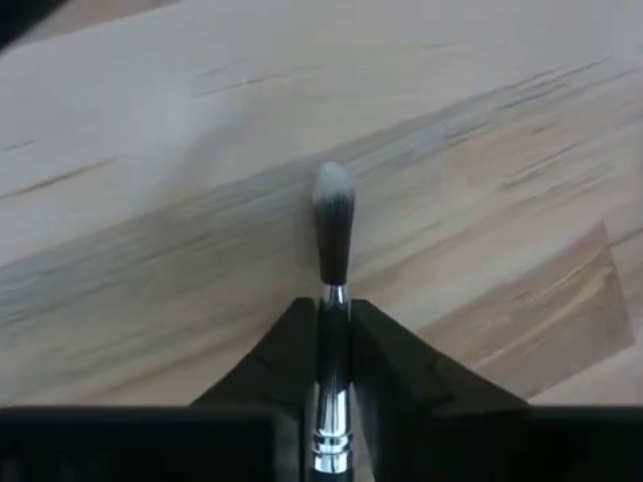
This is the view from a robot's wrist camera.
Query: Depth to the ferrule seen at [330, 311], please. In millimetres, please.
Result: 103
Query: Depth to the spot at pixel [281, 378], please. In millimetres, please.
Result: 65
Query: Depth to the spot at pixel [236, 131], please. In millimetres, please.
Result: 104
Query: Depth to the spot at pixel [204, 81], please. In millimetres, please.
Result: 102
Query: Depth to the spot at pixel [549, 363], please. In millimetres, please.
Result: 133
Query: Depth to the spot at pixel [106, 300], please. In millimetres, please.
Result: 98
